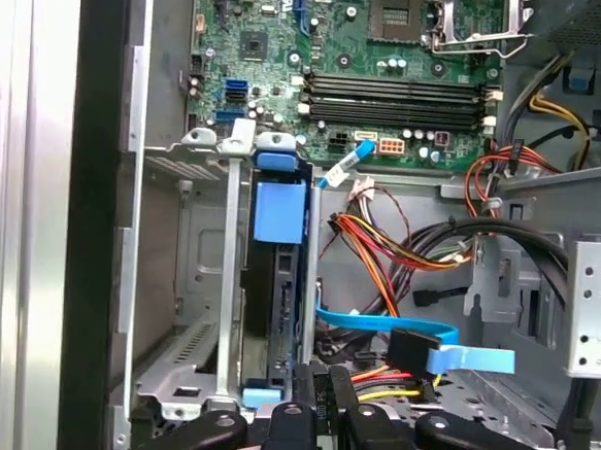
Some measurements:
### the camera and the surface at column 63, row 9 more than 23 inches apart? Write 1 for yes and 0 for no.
0

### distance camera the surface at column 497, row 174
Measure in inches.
About 12.2 inches

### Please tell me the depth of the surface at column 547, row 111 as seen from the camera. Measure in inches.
About 11.2 inches

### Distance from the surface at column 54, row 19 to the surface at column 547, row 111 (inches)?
About 15.4 inches

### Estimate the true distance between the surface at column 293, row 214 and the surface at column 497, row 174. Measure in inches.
About 8.0 inches

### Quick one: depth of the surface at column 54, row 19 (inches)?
About 13.1 inches

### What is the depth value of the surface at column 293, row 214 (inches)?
About 7.2 inches

